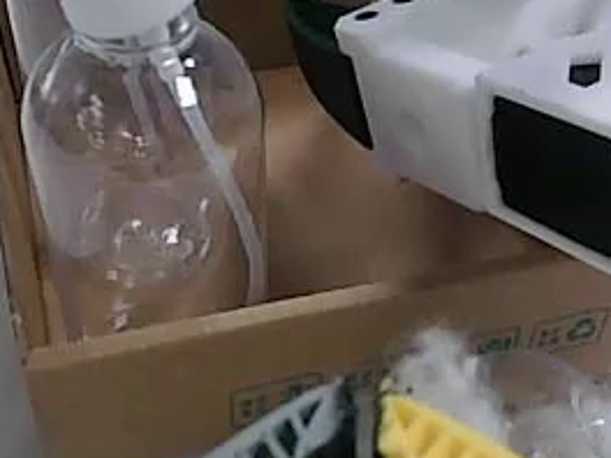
<question>Say how far point (325, 126) is from point (183, 82). Answer in millimetres.</question>
<answer>roughly 146 mm</answer>
<question>Say how far point (15, 424) is from point (334, 200). Answer in millimetres.</question>
<answer>roughly 99 mm</answer>
<question>Say how far point (575, 121) is from point (170, 382). Answer in millimetres.</question>
<answer>roughly 87 mm</answer>
<question>closest to cam between point (575, 121) and point (325, 126)?</question>
<answer>point (575, 121)</answer>
<question>how far away is point (15, 424) from the camera in this shot
Answer in millimetres.</question>
<answer>roughly 245 mm</answer>
<question>Depth estimate for point (183, 82), please. Answer in millimetres.</question>
<answer>roughly 170 mm</answer>
